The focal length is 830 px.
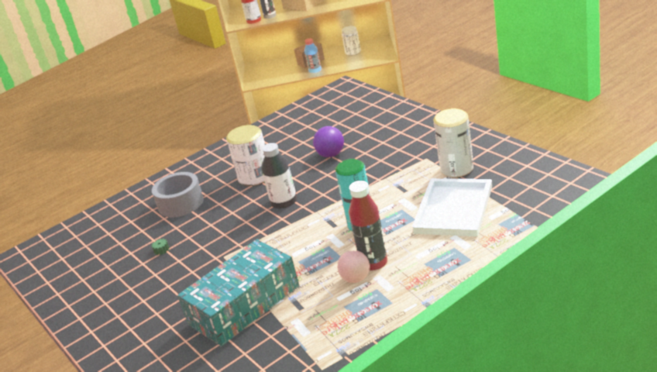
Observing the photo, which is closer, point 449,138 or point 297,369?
point 297,369

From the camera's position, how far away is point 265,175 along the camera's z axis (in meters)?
1.630

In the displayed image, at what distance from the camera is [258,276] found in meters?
1.380

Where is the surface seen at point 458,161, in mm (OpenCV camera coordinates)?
(252, -47, 1615)

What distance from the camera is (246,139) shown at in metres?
1.699

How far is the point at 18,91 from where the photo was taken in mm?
4415

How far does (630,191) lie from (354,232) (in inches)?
17.61

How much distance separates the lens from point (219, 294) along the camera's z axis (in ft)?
4.460

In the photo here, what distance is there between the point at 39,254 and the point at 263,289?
22.26 inches

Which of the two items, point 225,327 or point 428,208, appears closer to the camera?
point 225,327

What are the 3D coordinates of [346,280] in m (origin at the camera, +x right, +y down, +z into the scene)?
(0.031, 0.159, 1.406)

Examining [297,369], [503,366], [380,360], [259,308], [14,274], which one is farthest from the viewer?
[14,274]

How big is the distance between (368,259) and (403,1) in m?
3.267

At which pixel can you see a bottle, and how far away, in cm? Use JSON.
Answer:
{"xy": [367, 226], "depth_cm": 139.4}

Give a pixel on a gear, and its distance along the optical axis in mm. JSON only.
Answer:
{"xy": [160, 246], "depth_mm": 1597}

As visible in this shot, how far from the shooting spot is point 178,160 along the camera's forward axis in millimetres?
3446

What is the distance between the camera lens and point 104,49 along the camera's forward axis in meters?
4.715

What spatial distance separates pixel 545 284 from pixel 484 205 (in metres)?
0.367

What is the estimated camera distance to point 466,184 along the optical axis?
1.596m
